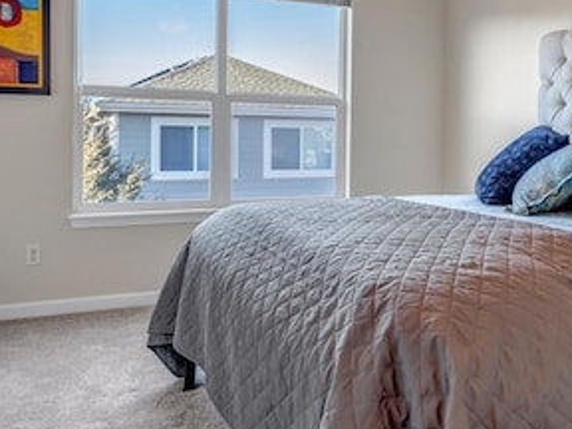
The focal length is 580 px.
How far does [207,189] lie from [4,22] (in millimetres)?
1451

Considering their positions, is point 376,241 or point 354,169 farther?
point 354,169

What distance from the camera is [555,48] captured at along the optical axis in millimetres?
3099

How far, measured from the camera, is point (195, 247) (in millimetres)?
2216

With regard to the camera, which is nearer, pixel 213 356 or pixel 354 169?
pixel 213 356

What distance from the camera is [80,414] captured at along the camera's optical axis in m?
2.25

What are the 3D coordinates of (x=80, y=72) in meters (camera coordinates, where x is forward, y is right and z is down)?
(3.31, -1.17, -0.82)

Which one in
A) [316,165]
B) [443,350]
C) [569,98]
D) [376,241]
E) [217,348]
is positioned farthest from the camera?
[316,165]

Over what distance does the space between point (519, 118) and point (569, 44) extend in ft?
1.91

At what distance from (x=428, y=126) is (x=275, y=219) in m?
2.53

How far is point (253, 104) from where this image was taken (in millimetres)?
3691

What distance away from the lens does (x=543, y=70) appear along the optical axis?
3.19 m

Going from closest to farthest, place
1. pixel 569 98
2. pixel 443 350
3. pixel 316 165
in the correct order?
pixel 443 350, pixel 569 98, pixel 316 165

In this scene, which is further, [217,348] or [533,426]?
[217,348]

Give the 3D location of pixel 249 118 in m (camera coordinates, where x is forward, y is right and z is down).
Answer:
(3.70, -0.23, -0.63)

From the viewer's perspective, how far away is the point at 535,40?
3298 mm

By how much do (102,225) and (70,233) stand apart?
0.17 metres

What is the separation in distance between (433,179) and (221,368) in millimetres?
2799

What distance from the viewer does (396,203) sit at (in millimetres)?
2225

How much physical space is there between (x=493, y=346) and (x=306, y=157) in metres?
2.93

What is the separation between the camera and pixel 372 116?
13.0 ft

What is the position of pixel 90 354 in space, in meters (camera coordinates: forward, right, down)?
(2.82, -0.89, 0.63)

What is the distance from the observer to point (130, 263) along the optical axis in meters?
3.52
